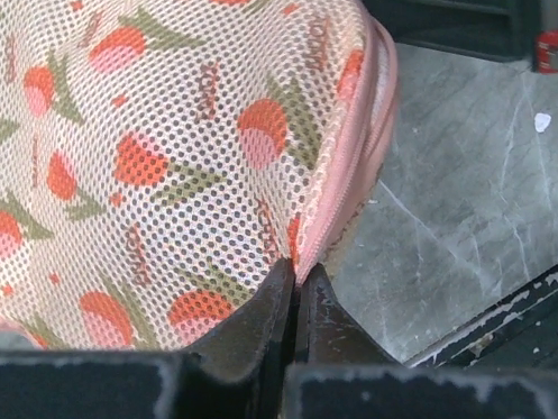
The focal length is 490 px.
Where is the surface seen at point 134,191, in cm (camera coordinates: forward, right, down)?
(17.5, -5.0, -0.6)

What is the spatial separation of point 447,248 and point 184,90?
0.169 metres

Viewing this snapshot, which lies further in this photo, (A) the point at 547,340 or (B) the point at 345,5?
(A) the point at 547,340

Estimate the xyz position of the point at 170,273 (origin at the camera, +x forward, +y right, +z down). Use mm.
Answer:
(171, -37, 22)

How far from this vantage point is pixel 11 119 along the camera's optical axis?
22.3 centimetres

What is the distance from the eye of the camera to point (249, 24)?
0.176 m

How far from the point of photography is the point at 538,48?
14.9 centimetres

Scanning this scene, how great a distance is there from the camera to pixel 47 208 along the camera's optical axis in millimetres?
206

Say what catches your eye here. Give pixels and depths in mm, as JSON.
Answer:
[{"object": "bag", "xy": [85, 131], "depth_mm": 189}]

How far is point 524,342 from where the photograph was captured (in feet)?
0.867

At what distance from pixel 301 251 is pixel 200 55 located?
0.087 meters

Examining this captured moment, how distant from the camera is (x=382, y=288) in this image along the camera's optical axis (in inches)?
10.71

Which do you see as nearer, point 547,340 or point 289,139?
point 289,139

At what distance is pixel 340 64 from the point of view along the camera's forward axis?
15.2cm

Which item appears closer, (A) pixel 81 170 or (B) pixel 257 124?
(B) pixel 257 124

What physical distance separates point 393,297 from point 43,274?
0.577 ft

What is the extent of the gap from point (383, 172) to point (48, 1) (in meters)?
0.177

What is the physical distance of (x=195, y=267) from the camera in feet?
0.547
